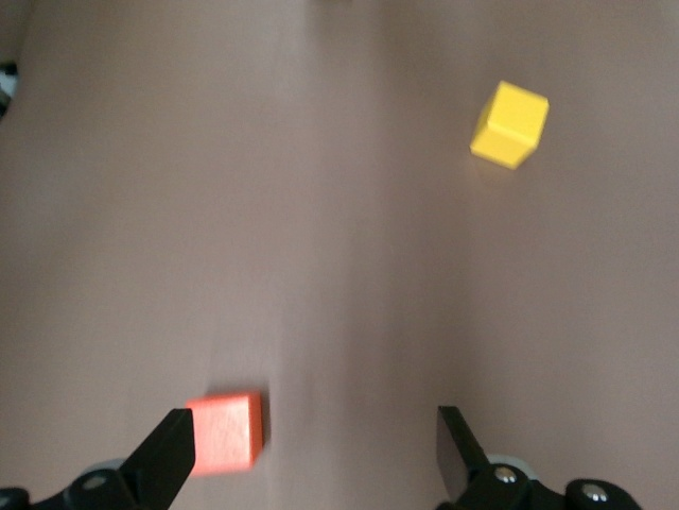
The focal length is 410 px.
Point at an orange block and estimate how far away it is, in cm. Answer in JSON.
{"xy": [225, 430], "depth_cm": 30.5}
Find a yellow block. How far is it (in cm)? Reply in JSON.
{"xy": [509, 126], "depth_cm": 35.8}
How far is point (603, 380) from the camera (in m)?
0.371
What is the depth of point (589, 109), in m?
0.438
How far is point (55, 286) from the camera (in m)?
0.366
